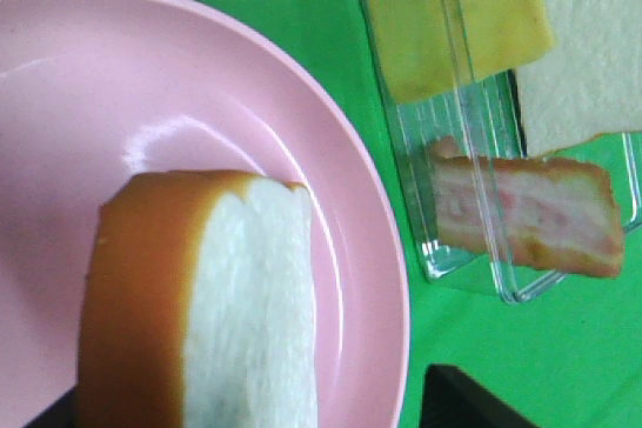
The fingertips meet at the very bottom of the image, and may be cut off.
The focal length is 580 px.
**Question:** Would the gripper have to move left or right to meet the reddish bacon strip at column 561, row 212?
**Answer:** right

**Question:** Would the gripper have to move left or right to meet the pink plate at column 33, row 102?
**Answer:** left

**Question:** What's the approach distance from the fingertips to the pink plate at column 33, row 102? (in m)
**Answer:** 0.073

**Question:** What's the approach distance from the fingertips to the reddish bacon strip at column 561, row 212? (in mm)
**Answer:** 96

